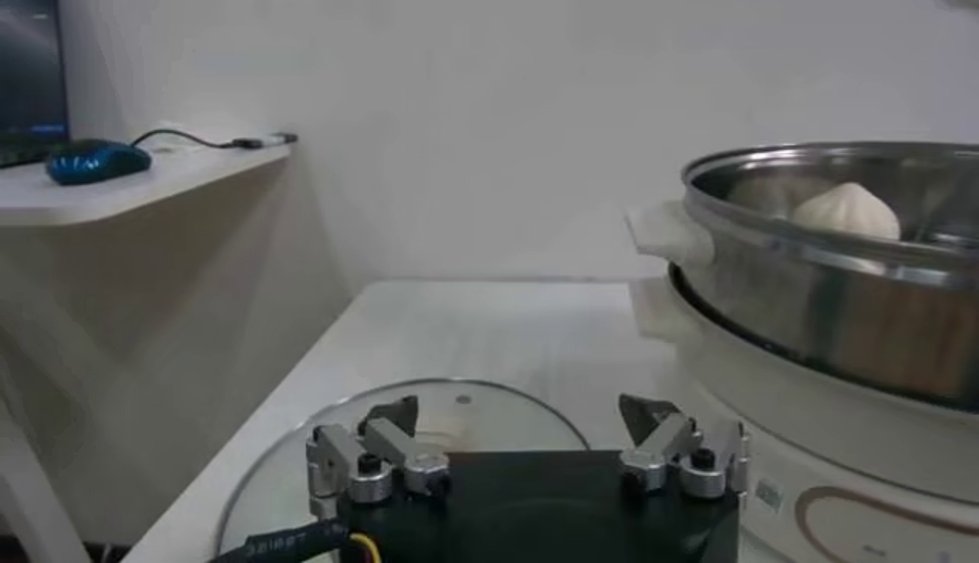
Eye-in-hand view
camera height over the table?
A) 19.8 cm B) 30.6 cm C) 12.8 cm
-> B) 30.6 cm
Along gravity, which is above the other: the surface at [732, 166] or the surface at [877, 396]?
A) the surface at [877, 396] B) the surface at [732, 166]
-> B) the surface at [732, 166]
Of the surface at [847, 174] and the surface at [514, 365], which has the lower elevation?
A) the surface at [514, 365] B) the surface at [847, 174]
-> A) the surface at [514, 365]
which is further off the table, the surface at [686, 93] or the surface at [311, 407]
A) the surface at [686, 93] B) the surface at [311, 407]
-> A) the surface at [686, 93]
